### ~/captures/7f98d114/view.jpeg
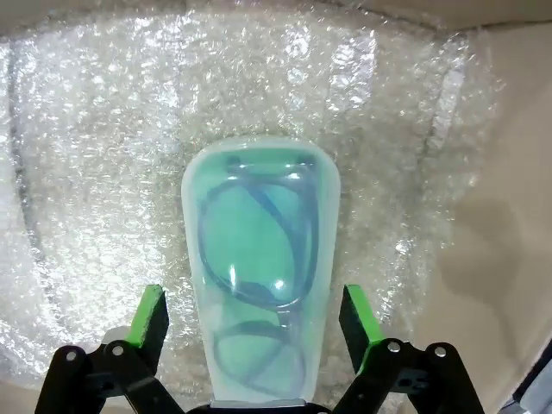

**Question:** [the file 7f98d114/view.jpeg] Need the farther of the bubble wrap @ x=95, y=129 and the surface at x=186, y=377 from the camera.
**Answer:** surface at x=186, y=377

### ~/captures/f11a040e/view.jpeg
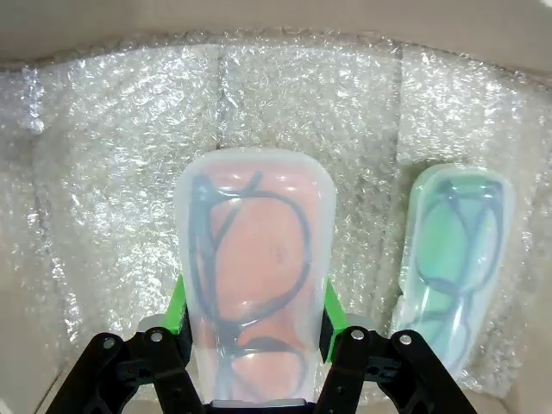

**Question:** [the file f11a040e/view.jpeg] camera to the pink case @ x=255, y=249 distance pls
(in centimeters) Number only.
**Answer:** 11.3

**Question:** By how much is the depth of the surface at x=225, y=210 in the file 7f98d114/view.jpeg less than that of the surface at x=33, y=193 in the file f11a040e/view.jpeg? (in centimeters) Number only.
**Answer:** 2.0

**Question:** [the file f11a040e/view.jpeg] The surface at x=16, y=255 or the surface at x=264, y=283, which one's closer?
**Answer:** surface at x=264, y=283

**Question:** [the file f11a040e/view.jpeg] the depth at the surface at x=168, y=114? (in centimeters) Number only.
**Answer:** 14.5

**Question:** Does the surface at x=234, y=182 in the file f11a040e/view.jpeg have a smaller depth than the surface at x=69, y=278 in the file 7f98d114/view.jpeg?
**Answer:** Yes

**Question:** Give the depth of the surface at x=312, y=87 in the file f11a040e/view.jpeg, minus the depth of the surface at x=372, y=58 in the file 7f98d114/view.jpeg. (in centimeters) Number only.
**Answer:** 2.1

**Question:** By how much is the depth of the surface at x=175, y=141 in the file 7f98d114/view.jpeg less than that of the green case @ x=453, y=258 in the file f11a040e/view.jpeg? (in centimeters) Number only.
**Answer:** 2.4

